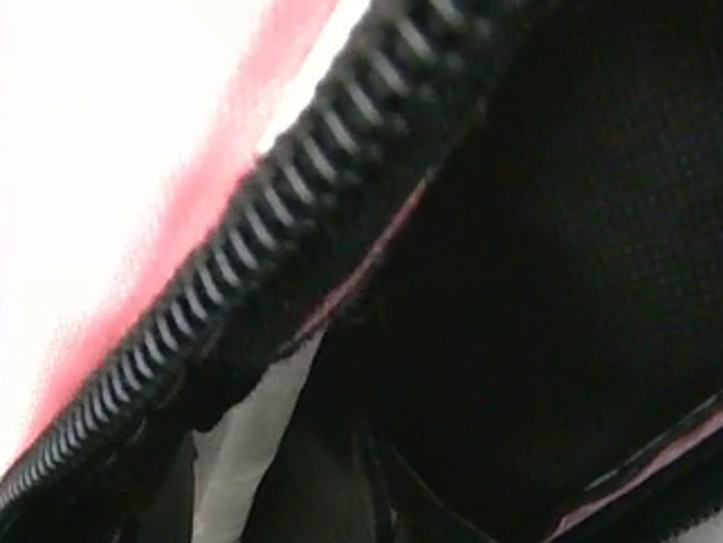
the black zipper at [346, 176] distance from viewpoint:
2.6 in
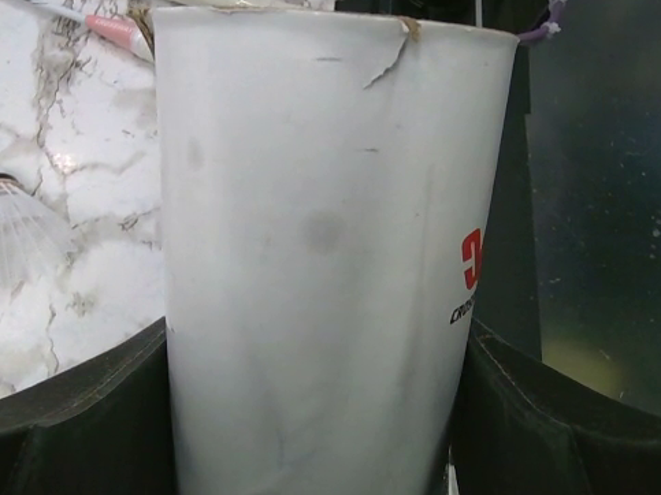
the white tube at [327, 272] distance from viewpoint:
3.0 in
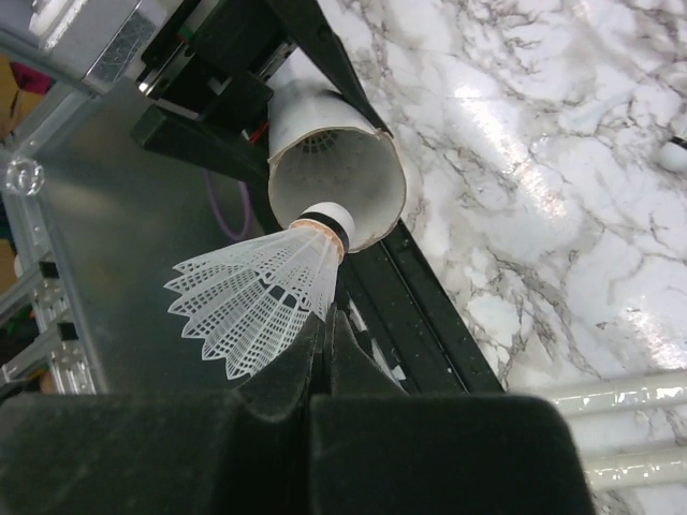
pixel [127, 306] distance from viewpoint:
25.0 in
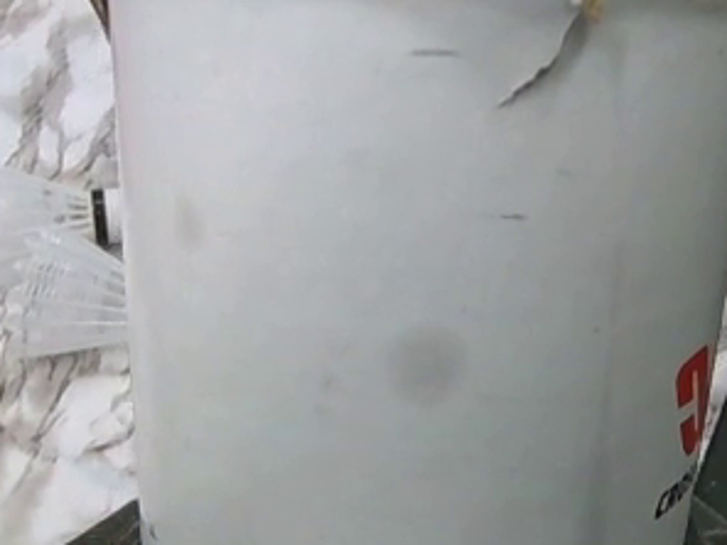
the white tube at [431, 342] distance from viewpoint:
3.0 in
